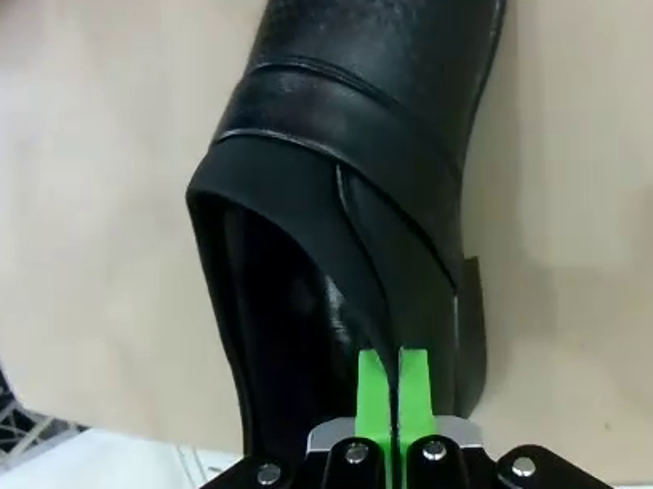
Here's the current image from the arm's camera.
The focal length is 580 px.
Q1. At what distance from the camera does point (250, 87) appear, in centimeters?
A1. ~16.6 cm

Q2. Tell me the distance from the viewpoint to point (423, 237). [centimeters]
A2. ~14.4 cm

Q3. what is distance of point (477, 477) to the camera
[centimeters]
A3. ~10.3 cm

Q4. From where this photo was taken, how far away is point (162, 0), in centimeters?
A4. ~28.8 cm

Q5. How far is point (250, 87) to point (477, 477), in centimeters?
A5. ~12.2 cm

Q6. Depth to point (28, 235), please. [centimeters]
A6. ~44.0 cm

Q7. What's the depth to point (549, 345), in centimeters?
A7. ~21.5 cm

